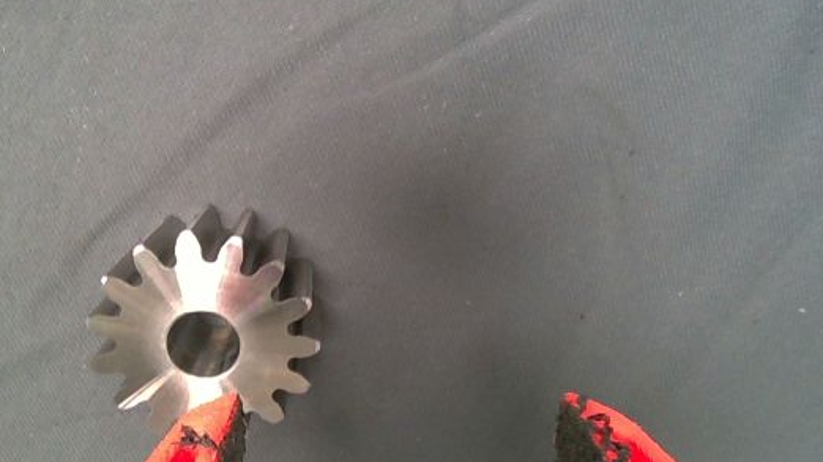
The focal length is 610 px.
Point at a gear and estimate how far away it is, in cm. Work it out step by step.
Location: (199, 328)
Opposite edges: (90, 327), (309, 309)
Size in pixels = sqrt((309 - 90)**2 + (327 - 309)**2) = 220 px
Real size ~ 4.6 cm
Distance from the camera = focal length * real size / size in pixels = 610 * 4.6 / 220 = 12.8 cm
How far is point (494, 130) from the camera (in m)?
0.15
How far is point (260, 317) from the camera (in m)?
0.13
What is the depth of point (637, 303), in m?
0.16
